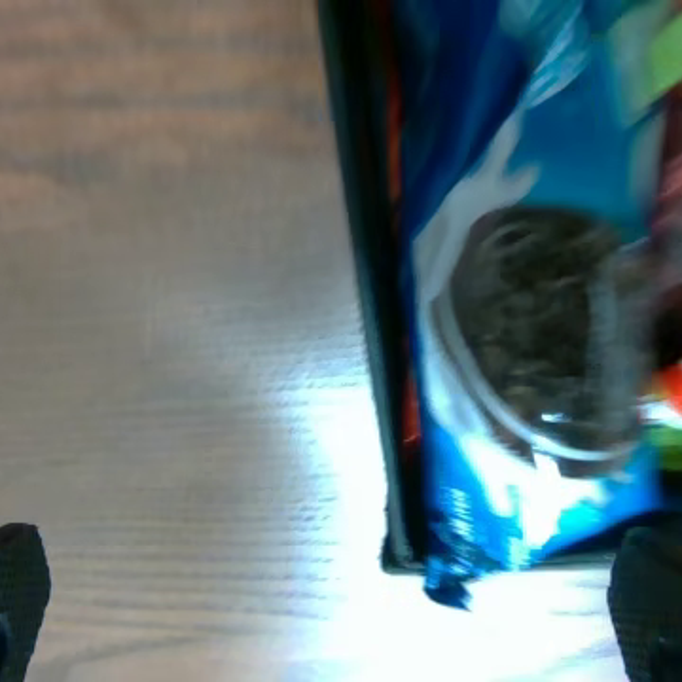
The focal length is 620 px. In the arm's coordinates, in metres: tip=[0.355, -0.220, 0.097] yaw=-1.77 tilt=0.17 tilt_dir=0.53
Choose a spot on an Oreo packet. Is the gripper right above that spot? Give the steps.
Oreo packet: pixel (531, 135)
Spot straight below the gripper: (358, 340)
Gap right in the picture ≈ 0.027 m
Gap up in the picture ≈ 0.063 m
Picture right, in the arm's axes = (cos(yaw), sin(yaw)) = (cos(-1.77), sin(-1.77)) = (-0.198, -0.980)
Picture up, in the arm's axes = (-sin(yaw), cos(yaw)) = (0.980, -0.198)
Move = gap right × picture right + gap up × picture up = 0.027 × (-0.198, -0.980) + 0.063 × (0.980, -0.198) = (0.056, -0.039) m
New position = tip + move = (0.355, -0.220) + (0.056, -0.039) = (0.411, -0.259) m
Distance to move = √(0.056² + (-0.039)²) = 0.068 m
Lined up (within 0.02 m)? 0.068 ≥ 0.02, so no
